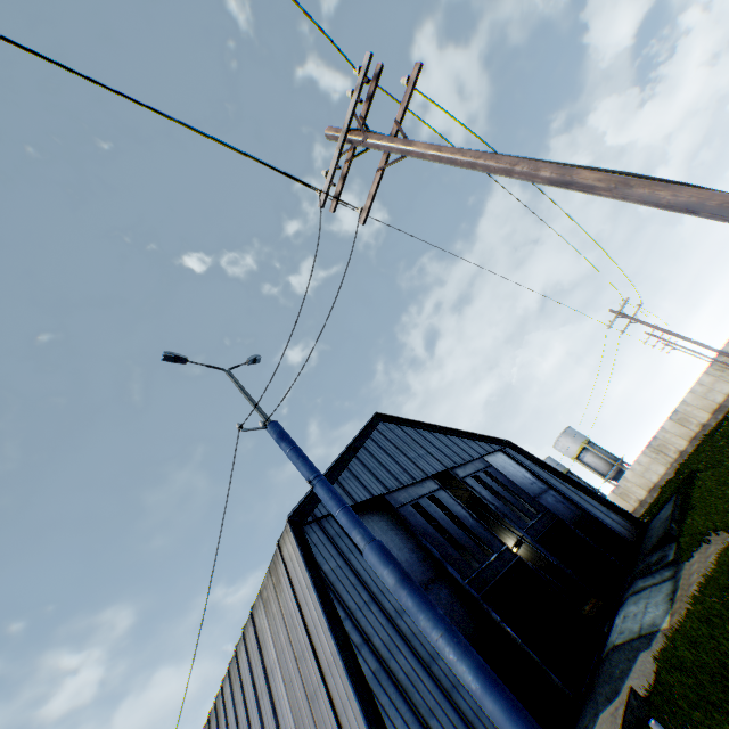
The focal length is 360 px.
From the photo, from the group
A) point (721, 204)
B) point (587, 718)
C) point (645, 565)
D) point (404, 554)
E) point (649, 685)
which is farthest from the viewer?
point (645, 565)

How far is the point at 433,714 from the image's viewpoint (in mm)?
10906

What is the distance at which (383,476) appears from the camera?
20.8m

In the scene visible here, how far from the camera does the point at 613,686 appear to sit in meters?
11.9

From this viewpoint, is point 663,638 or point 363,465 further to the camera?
point 363,465

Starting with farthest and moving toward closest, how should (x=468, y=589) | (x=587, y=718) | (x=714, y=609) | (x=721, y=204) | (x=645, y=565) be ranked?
(x=645, y=565)
(x=468, y=589)
(x=587, y=718)
(x=714, y=609)
(x=721, y=204)

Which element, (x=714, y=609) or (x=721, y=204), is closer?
(x=721, y=204)

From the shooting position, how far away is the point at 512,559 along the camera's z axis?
18266mm

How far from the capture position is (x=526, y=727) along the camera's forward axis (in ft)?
11.0

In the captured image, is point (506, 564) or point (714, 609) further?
point (506, 564)

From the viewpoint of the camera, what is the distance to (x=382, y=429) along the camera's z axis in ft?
84.4

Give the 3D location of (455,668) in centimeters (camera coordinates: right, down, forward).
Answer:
(93, 312, 374)

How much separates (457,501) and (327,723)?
1213 cm

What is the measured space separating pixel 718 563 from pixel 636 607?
5.18 meters

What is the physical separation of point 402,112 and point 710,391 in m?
50.1

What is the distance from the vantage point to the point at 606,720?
32.8 feet

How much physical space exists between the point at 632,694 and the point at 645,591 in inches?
349

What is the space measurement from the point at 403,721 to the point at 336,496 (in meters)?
10.0

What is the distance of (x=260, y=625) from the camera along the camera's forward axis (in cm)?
1597

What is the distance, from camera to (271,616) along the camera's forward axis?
15195mm

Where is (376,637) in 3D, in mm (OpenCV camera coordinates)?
(406, 9250, 12359)

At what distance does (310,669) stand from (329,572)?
9.54 ft

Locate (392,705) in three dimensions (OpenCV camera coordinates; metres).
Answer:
(0.82, 10.03, 10.72)
